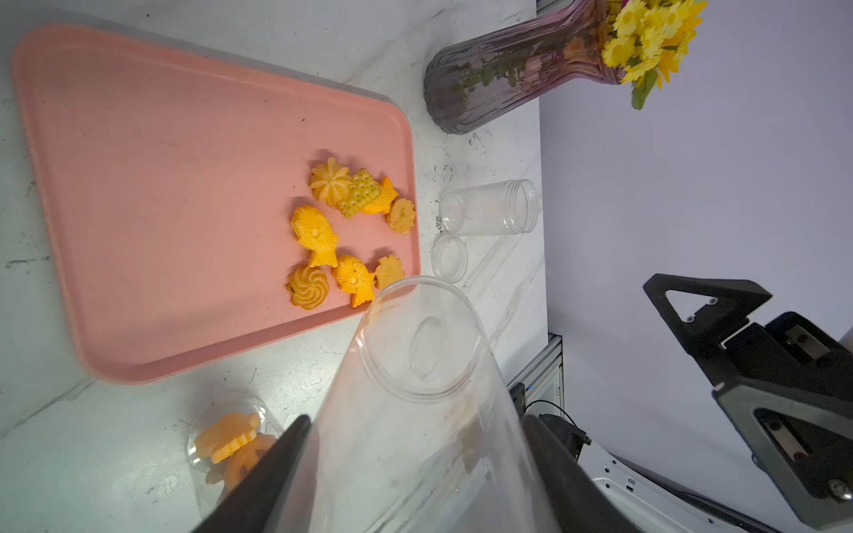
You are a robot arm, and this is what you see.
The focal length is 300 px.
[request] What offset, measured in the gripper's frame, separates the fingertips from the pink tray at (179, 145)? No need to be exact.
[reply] 18 centimetres left, then 6 centimetres up, then 18 centimetres forward.
